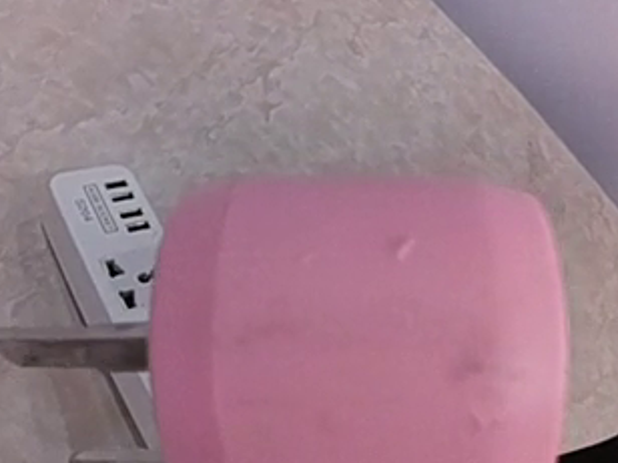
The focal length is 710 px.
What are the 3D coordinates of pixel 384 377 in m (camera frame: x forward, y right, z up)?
(0.046, 0.005, -0.010)

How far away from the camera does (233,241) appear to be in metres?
0.050

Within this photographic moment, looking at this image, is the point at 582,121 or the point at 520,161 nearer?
the point at 520,161

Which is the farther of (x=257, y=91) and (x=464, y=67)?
(x=464, y=67)

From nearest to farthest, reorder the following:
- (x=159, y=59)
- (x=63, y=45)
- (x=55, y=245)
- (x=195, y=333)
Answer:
(x=195, y=333) < (x=55, y=245) < (x=63, y=45) < (x=159, y=59)

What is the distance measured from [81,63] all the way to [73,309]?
0.184 metres

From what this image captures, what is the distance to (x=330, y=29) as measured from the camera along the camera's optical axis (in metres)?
0.612

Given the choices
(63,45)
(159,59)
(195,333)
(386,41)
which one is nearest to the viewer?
(195,333)

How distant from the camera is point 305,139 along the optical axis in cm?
51.6

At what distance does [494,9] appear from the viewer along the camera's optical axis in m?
0.783

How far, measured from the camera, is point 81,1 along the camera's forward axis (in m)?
0.487

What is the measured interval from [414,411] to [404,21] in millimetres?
684

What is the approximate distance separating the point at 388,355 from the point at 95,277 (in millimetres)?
304

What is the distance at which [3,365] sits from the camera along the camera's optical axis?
12.69 inches

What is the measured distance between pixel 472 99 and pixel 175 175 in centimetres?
34.2

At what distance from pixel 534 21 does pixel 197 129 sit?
46.7 cm

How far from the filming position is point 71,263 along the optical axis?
0.347 m

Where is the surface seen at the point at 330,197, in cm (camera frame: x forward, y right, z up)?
(5.3, 0.2, 0.3)

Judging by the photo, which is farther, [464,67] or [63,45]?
[464,67]

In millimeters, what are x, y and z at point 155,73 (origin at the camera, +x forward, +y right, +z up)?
(481, -107, 111)

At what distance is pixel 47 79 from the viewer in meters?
0.432

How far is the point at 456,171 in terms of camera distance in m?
0.586

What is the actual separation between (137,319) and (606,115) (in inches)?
23.82
